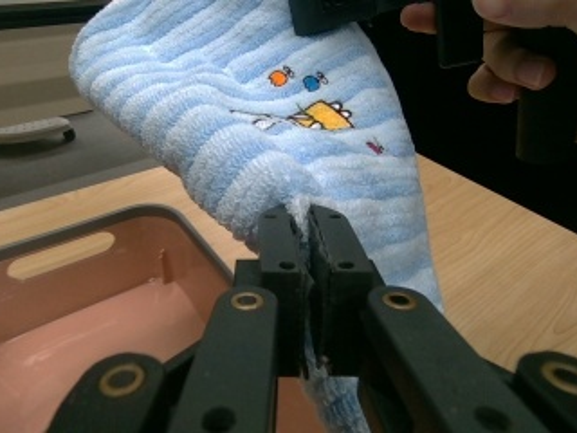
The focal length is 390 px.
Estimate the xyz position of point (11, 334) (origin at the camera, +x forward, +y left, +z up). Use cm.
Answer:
(30.8, 23.1, -9.9)

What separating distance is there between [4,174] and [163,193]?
4.584 feet

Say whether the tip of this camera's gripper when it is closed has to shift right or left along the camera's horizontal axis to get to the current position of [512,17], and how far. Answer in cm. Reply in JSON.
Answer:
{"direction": "right", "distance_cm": 8.3}

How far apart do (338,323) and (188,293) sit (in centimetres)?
29.4

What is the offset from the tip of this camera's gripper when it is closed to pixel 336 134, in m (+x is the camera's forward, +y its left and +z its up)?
(0.059, -0.020, 0.043)

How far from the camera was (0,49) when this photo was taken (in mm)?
1077

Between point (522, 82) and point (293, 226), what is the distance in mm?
143

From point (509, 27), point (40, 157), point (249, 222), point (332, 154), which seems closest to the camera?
point (249, 222)

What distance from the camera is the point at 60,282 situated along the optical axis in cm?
31.9

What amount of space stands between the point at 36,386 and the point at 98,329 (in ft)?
0.201

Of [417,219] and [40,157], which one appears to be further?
[40,157]

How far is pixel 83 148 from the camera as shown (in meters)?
1.682

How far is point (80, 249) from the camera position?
40.6cm

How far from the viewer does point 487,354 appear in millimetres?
350

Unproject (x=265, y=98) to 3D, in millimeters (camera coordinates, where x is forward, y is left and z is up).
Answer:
(181, 11, 55)

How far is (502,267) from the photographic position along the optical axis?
441 mm

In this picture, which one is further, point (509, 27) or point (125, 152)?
point (125, 152)

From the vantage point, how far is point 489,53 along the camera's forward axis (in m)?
0.192

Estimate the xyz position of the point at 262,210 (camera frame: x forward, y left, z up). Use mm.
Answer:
(120, 8, 2)

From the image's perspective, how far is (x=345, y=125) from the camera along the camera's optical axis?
17.8 centimetres

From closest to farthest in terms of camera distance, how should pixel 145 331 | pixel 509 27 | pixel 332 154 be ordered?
pixel 332 154, pixel 509 27, pixel 145 331

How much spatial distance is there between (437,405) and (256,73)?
0.168m

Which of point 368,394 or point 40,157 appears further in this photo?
point 40,157

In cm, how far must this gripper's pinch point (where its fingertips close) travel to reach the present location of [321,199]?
2.5

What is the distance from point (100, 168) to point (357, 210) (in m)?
1.650

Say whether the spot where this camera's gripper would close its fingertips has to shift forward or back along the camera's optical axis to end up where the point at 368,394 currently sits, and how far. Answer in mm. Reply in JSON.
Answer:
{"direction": "back", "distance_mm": 36}

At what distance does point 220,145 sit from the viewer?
0.410ft
